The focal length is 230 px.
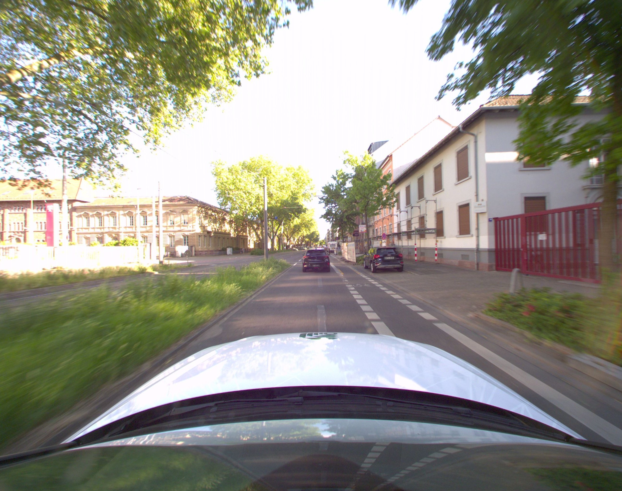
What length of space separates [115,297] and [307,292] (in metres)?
4.95

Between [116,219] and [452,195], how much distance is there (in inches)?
2236

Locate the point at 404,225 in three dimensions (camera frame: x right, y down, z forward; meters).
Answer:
(8.90, -1.84, 23.11)

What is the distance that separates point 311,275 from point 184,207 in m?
42.1

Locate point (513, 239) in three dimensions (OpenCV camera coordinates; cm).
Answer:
(993, -21, 1165)

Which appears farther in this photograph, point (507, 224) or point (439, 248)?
point (439, 248)

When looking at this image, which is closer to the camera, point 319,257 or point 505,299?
point 505,299

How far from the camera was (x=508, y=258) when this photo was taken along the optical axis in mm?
10910

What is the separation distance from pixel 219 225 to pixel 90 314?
56.6 m

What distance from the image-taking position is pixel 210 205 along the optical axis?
60.1 meters

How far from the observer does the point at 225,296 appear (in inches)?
244

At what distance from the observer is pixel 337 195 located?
2205cm

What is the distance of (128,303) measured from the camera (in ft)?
15.8

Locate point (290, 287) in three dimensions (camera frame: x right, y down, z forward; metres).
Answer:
(-0.94, 1.61, 8.73)

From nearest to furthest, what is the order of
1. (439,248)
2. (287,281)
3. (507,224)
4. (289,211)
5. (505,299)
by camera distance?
(505,299), (287,281), (507,224), (439,248), (289,211)

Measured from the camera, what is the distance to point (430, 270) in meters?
13.1

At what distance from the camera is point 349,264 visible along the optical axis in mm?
20137

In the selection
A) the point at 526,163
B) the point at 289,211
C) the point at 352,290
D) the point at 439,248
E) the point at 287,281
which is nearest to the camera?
the point at 526,163

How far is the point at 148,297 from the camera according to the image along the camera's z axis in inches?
199

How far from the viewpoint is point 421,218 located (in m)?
19.3

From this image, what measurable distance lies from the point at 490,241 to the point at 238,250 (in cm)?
5704

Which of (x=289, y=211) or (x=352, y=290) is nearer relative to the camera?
(x=352, y=290)

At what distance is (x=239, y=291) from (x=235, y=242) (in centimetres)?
6343
